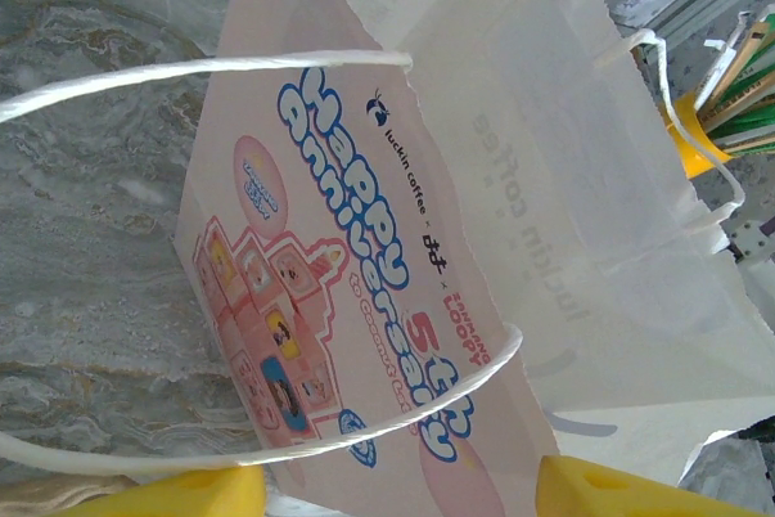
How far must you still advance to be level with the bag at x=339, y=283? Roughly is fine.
0.11 meters

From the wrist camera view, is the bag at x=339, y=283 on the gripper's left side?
yes

